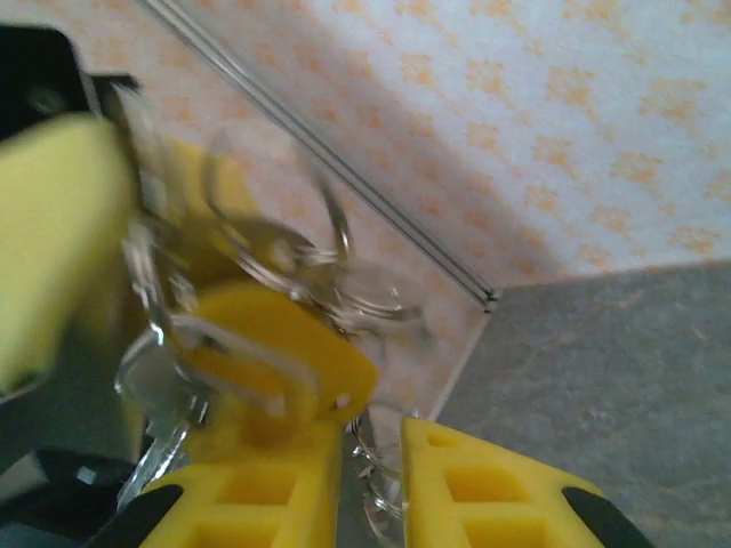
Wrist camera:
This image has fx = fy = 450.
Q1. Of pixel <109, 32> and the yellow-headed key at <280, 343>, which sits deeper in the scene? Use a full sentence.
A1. Given pixel <109, 32> and the yellow-headed key at <280, 343>, the farther one from the lens is pixel <109, 32>.

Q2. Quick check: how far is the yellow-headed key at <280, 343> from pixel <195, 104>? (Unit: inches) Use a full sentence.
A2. The distance of the yellow-headed key at <280, 343> from pixel <195, 104> is about 30.6 inches.

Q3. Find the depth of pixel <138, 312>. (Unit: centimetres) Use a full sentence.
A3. In camera coordinates, pixel <138, 312> has a depth of 6.7 centimetres.

